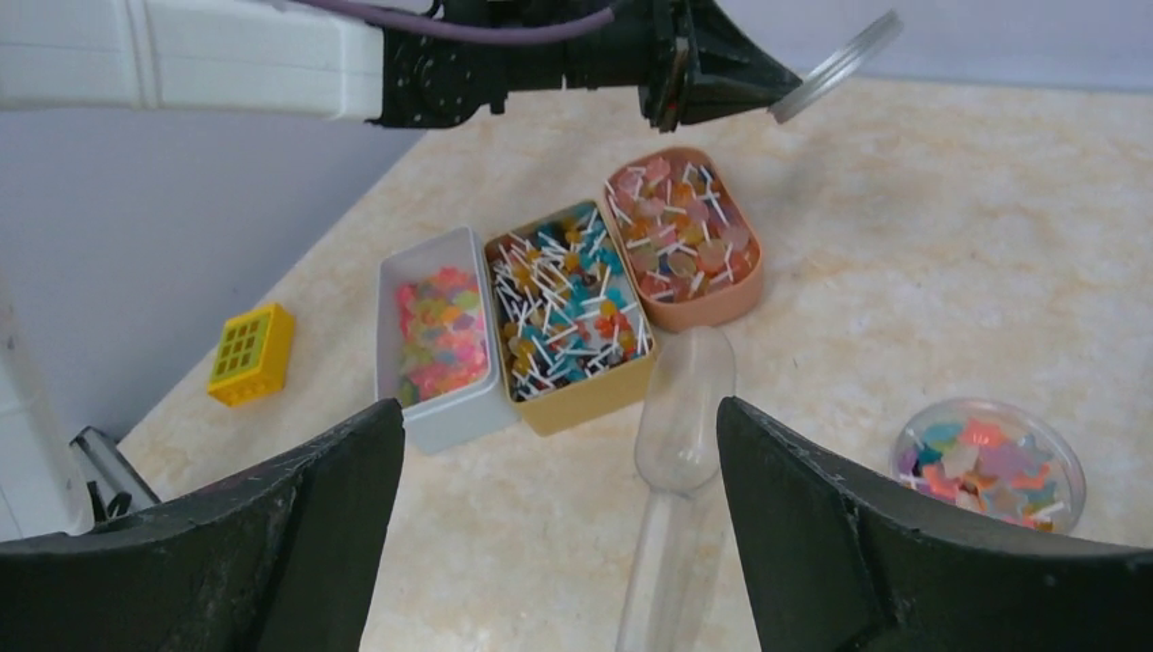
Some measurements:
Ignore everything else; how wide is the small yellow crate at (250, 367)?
From the image, the width of the small yellow crate at (250, 367) is estimated at 7.7 centimetres.

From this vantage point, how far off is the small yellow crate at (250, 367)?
Looking through the camera, the small yellow crate at (250, 367) is about 57.1 centimetres away.

